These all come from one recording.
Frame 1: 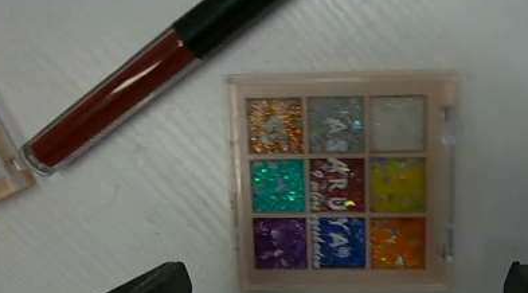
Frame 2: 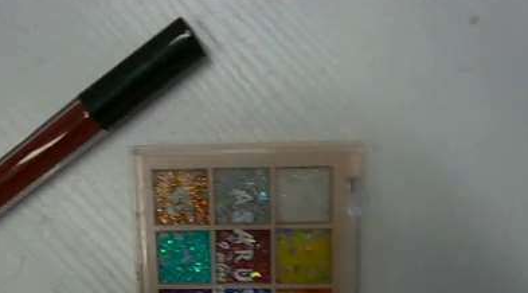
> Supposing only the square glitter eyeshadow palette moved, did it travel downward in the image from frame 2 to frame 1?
no
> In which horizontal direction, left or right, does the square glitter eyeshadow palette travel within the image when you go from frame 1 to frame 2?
left
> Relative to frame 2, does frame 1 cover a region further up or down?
down
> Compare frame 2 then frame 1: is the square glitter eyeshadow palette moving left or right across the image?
right
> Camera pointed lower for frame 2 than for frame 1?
no
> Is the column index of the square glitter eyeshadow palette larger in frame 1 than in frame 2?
yes
